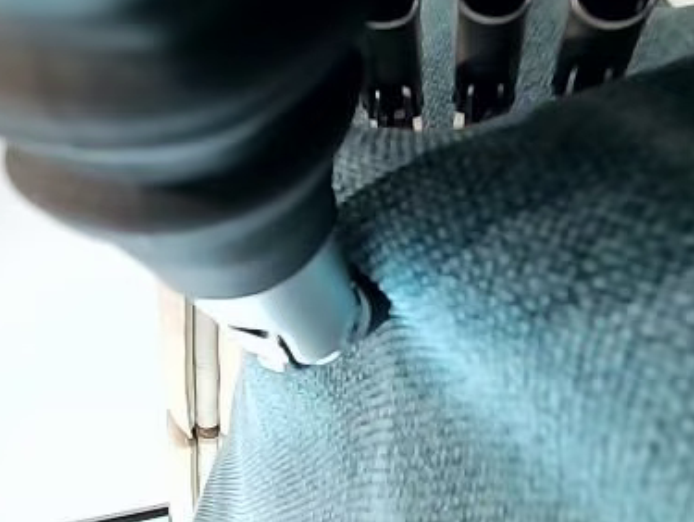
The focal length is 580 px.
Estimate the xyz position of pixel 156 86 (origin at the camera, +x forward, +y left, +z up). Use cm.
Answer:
(5.6, 1.8, 1.7)

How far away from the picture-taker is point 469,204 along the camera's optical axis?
94mm

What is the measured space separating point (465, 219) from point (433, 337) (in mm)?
22

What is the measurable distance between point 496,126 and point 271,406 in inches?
3.23

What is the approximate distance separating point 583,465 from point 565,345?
0.057ft

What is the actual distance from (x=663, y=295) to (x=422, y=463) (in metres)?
0.05

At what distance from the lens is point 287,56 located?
0.06 metres

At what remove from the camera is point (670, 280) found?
7.5 centimetres

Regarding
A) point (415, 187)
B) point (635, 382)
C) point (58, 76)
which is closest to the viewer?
point (58, 76)

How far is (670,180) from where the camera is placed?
0.256 ft

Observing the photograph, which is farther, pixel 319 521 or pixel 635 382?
pixel 319 521

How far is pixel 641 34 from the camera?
0.13 meters

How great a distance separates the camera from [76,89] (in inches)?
2.24

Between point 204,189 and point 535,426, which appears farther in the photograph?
point 535,426

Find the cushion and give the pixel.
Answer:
[630, 397]

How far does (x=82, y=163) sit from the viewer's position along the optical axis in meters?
0.07

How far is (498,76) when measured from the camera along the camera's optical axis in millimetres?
131

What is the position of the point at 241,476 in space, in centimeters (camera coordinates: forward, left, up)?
(15.8, 2.8, -5.8)
